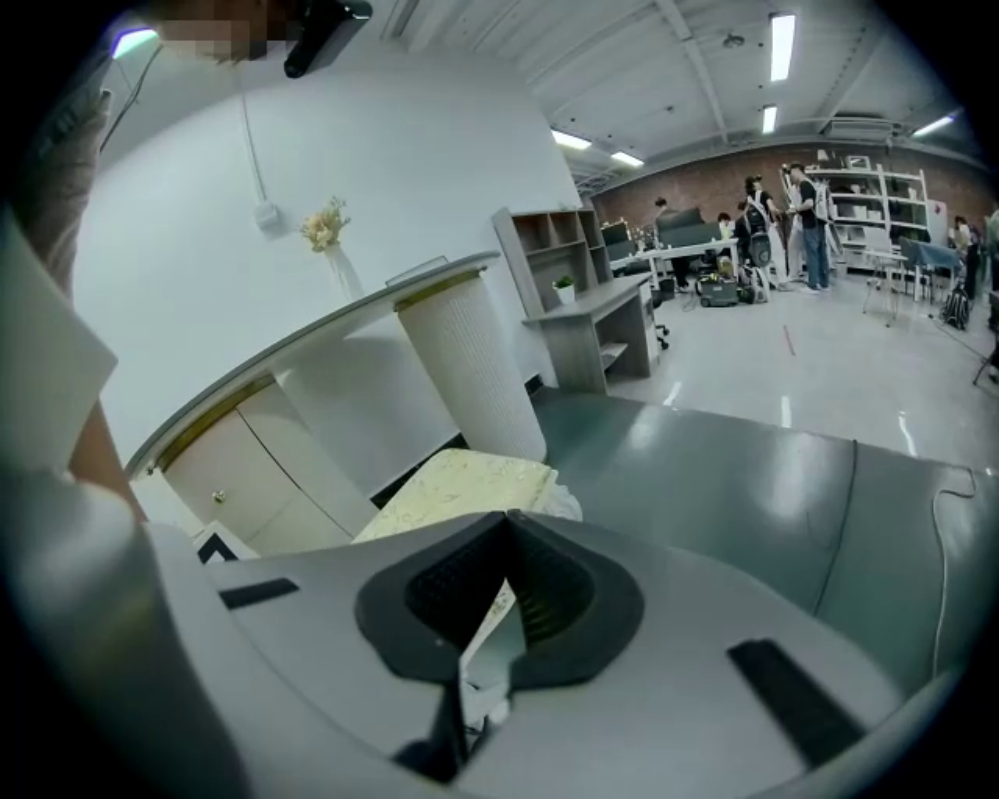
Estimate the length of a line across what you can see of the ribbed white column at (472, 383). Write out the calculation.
Real size ≈ 25.9 cm
Opposite edges: (442, 398), (516, 364)
Size in the image = sqrt((516 - 442)^2 + (398 - 364)^2) = 81 px
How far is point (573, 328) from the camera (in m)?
1.16
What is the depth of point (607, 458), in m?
0.81
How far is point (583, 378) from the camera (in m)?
1.31
